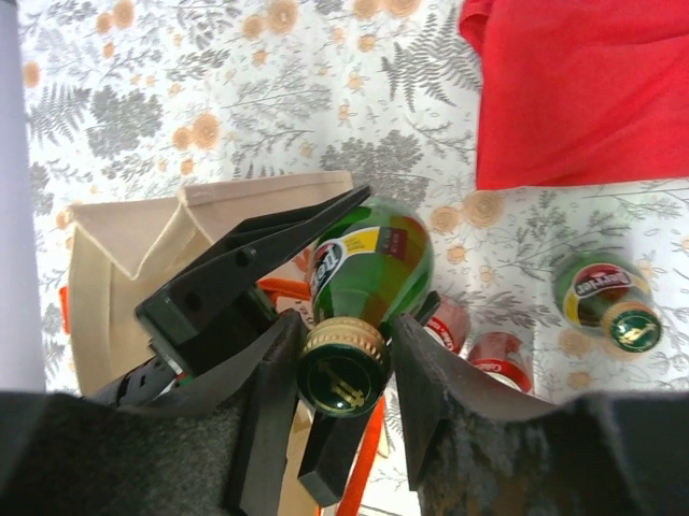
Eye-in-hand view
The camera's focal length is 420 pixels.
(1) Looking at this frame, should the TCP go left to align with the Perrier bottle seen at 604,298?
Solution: no
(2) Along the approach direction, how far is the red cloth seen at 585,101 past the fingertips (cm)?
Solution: 27.1 centimeters
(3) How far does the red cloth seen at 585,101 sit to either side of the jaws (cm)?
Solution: right: 21.2 centimeters
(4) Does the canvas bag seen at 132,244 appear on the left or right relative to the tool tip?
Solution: left
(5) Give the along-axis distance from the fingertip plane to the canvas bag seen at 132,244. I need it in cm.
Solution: 12.2 centimeters
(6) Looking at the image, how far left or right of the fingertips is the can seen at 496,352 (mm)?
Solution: right: 130 millimeters
